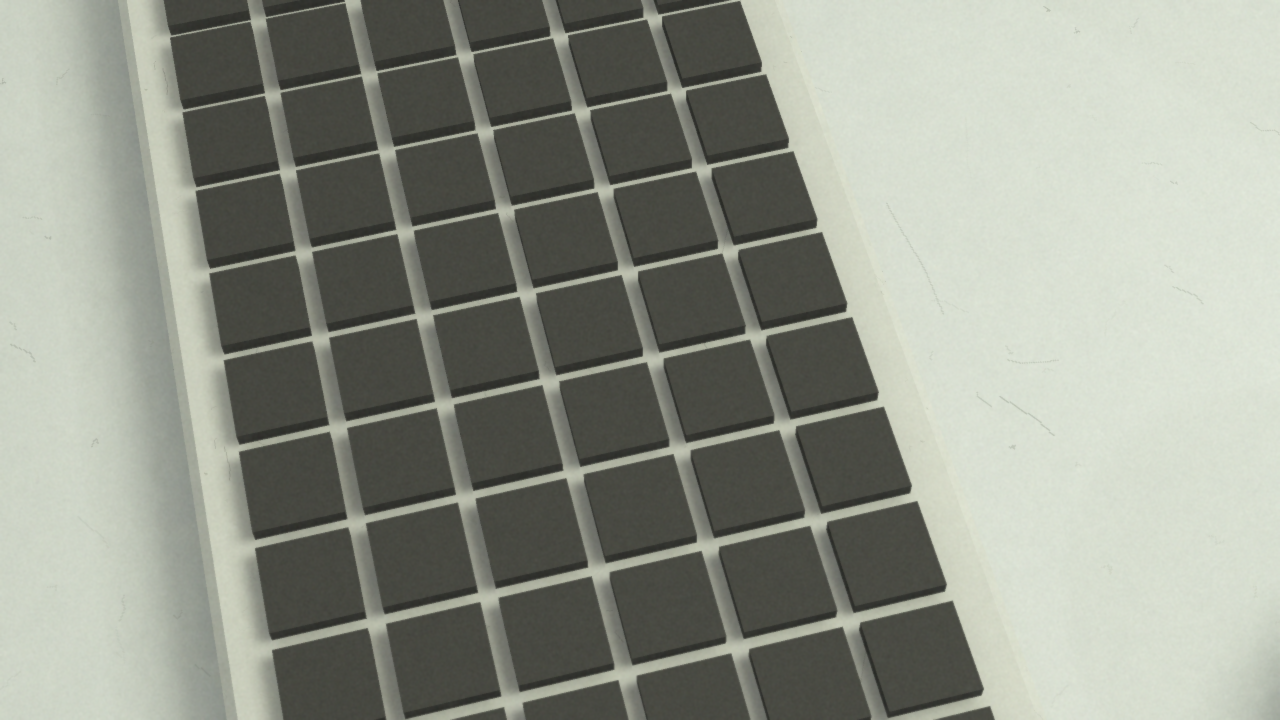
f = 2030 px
Q: Need the closer of pixel (x=1170, y=629) and pixel (x=925, y=60) to the camera.
A: pixel (x=1170, y=629)
Q: what is distance of pixel (x=807, y=307) to the camera
In cm, please. Just the number.
A: 36.6
Q: camera to pixel (x=889, y=460) distance pls
In cm, please. Just the number.
A: 35.0
